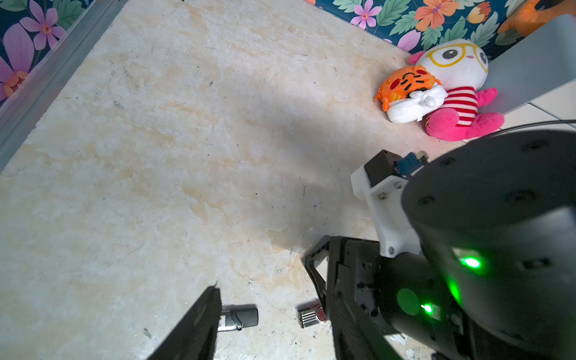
Which object lies further away from the lens, the spot at pixel (496, 82) or the spot at pixel (59, 234)?
[1] the spot at pixel (496, 82) [2] the spot at pixel (59, 234)
1
Hey, which is nearer the camera, the spot at pixel (358, 282) or the spot at pixel (125, 145)?
[1] the spot at pixel (358, 282) [2] the spot at pixel (125, 145)
1
Give me the range from the camera to the spot at pixel (141, 78).
[1] 193 millimeters [2] 292 millimeters
2
how far apart the spot at pixel (59, 234) and the spot at pixel (125, 145)
[1] 195 millimeters [2] 113 millimeters
2
Depth of the spot at pixel (320, 205) from the viewer?
[1] 302 millimeters [2] 520 millimeters
1
Need depth of the spot at pixel (153, 324) from the camera.
[1] 215 millimeters [2] 99 millimeters
1
